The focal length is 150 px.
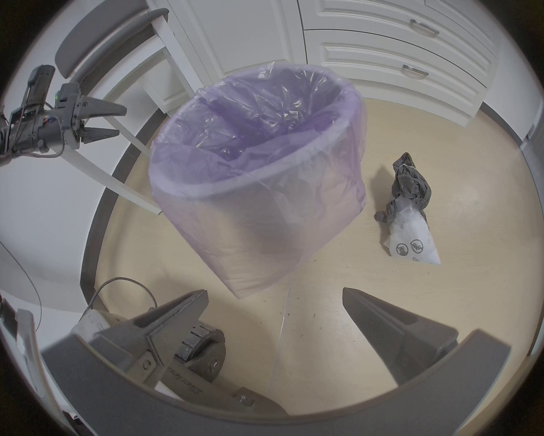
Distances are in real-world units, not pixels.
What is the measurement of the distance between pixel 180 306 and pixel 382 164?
466 millimetres

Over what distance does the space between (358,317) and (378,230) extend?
26.9 centimetres

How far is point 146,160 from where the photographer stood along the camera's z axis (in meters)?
0.625

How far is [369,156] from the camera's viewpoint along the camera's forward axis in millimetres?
335

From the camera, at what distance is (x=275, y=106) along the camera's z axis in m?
0.183

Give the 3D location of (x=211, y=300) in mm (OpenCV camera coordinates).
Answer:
(-141, 189, 296)

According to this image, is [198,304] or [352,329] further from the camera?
[352,329]

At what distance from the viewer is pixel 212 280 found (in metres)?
0.311

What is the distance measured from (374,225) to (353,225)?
0.046m

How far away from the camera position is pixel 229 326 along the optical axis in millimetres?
266

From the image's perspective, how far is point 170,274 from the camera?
34.1 cm

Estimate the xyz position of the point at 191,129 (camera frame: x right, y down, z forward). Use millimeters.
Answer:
(-122, -135, 185)

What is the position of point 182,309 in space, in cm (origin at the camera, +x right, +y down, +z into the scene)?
(-4.6, 4.7, 6.0)

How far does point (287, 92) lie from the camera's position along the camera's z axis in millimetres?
165

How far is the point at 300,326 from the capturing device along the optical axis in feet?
0.790

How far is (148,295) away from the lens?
0.335 m

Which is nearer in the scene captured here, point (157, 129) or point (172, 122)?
point (172, 122)

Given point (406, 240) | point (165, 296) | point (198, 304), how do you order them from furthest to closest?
point (165, 296) → point (406, 240) → point (198, 304)

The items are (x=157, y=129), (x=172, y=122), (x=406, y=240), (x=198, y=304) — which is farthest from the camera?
(x=157, y=129)

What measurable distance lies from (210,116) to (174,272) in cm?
38.2

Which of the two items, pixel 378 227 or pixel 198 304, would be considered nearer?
pixel 198 304

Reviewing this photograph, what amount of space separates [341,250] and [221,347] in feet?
1.012

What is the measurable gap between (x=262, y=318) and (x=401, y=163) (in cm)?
43.5
